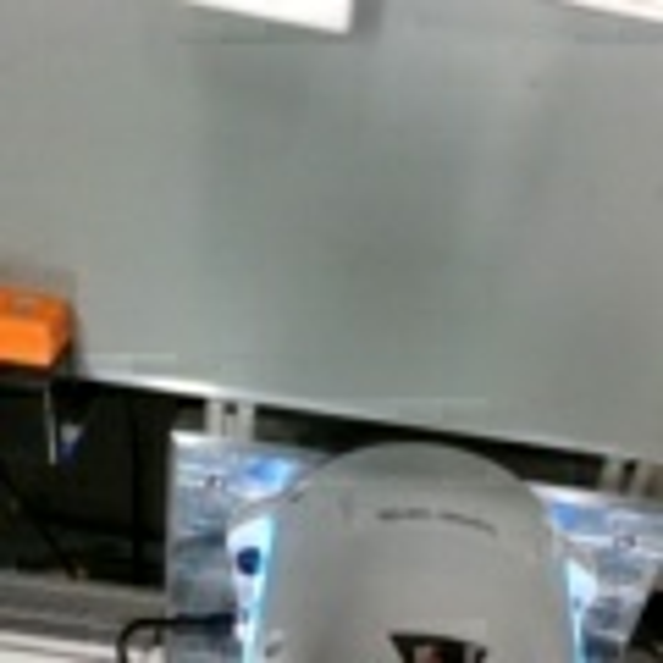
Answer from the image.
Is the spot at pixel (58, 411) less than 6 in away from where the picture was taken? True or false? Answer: False.
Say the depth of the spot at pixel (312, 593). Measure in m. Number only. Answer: 0.344
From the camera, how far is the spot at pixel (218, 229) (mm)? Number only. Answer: 234
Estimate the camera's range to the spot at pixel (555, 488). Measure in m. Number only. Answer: 0.413
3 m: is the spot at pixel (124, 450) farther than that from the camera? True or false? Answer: False.
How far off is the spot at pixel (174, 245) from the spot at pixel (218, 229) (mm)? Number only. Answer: 14
